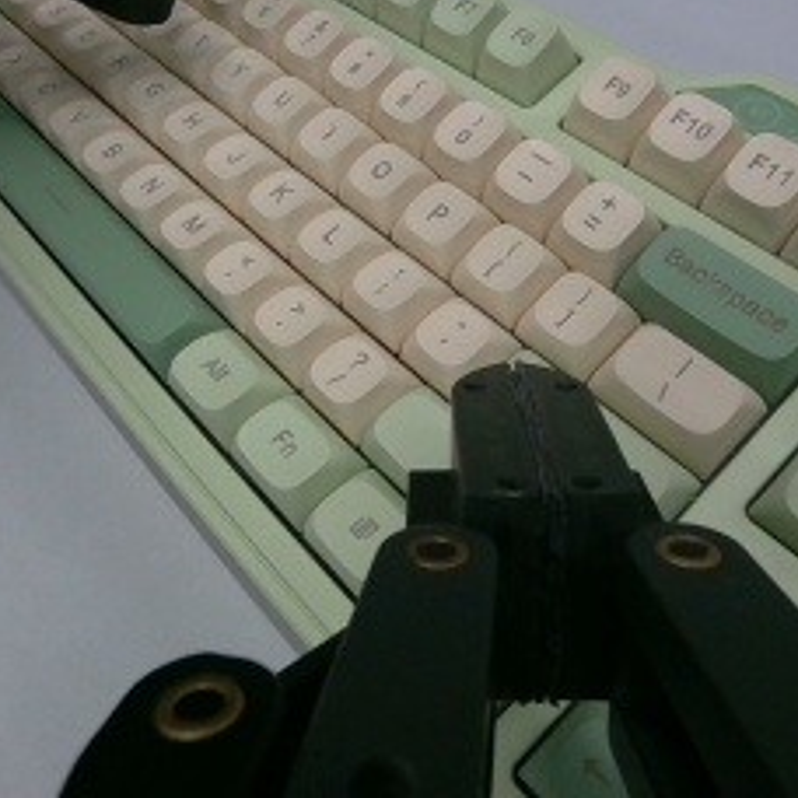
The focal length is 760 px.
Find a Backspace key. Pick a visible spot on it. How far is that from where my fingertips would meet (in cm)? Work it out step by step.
Where the fingertips would meet: at (506, 436), depth ~ 11.2 cm
Backspace key: at (726, 313), depth ~ 13.6 cm
Forward = object depth - fingertip depth = 13.6 - 11.2 = 2.4 cm
Right of the fingertips ~ 4.2 cm
Down from the fingertips ~ -2.0 cm
Total distance = sqrt(forward**2 + right**2 + down**2) = sqrt(2.4**2 + 4.2**2 + (-2.0)**2) = 5.2 cm
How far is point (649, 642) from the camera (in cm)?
6.4
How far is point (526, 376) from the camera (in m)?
0.106
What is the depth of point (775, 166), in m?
0.146
